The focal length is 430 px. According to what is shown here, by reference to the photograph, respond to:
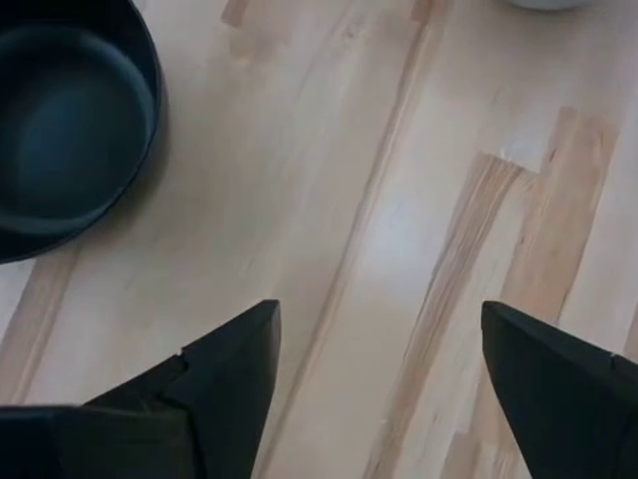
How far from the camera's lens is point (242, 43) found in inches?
11.93

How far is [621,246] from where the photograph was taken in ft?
0.970

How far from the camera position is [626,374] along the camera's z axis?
6.4 cm

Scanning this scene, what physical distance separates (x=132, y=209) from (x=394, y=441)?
0.224m

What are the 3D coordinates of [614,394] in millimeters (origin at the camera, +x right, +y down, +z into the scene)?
(42, 22, 58)

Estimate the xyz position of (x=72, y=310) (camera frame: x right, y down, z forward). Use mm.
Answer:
(-152, 44, 273)

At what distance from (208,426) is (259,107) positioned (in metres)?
0.263

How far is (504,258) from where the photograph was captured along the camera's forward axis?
0.290 m

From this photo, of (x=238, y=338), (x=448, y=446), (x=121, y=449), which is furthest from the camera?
(x=448, y=446)

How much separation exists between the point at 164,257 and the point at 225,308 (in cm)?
5.1

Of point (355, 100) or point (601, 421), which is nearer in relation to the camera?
point (601, 421)

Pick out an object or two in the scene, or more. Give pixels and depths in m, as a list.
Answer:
- black bowl [28,127]: 0.278 m

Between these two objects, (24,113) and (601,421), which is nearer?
(601,421)

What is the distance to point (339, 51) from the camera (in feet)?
1.005

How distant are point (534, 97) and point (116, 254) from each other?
310 mm

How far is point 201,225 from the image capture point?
28.4 centimetres

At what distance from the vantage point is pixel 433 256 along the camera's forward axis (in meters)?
0.288

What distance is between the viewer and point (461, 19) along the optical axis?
1.033 feet
